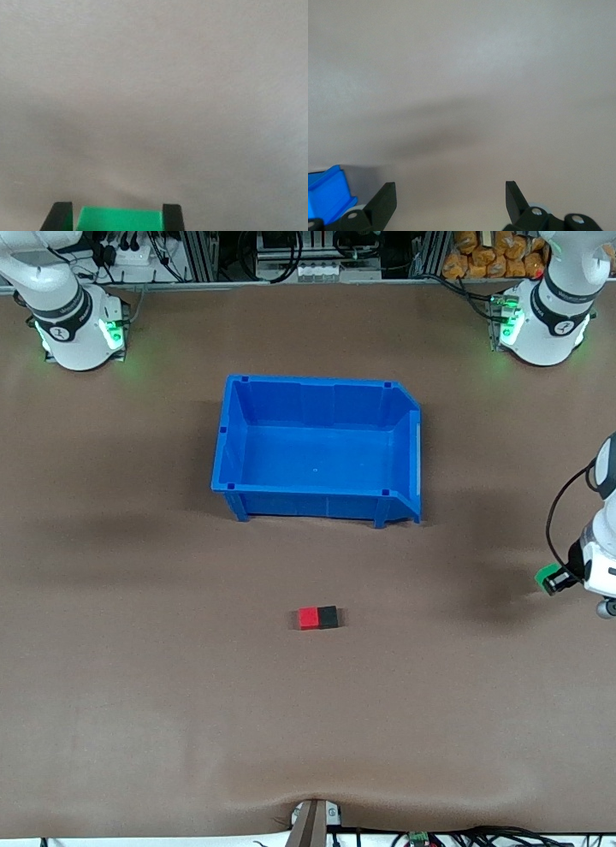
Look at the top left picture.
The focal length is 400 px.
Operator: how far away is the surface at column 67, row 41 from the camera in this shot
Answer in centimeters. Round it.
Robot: In camera coordinates, the surface at column 67, row 41 has a depth of 21 cm.
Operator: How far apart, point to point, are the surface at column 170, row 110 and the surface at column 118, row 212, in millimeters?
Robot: The estimated distance from the surface at column 118, row 212 to the surface at column 170, row 110 is 67 mm.
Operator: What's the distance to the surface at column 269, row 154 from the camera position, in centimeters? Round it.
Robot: From the viewpoint of this photo, the surface at column 269, row 154 is 23 cm away.
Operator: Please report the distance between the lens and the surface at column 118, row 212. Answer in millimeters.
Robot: The range from the camera to the surface at column 118, row 212 is 177 mm.
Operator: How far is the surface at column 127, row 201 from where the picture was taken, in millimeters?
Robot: From the viewpoint of this photo, the surface at column 127, row 201 is 228 mm away.
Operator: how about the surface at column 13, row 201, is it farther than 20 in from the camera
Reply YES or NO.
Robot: NO
